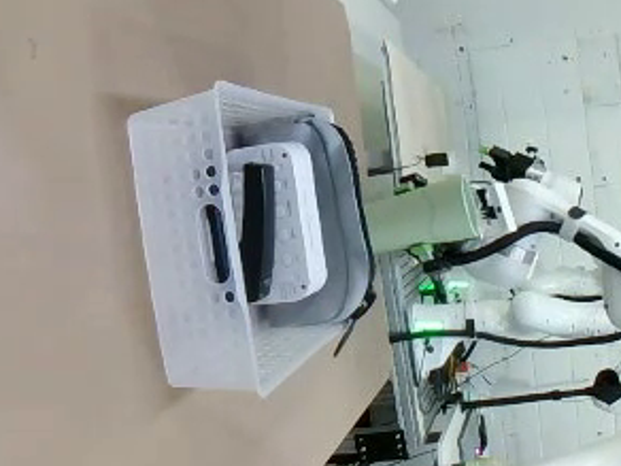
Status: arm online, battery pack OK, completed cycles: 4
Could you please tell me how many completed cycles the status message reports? 4 cycles
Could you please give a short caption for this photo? Packed plastic container on a robot lab table
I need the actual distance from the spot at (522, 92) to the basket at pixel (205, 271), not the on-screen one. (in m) Just about 3.76 m.
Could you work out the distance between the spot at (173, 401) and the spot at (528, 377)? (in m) About 3.43 m.
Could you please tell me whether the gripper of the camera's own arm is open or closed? Can't tell; it isn't clearly visible
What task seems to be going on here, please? Packing or unpacking a basket
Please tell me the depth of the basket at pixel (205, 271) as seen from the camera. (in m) That's 0.52 m.
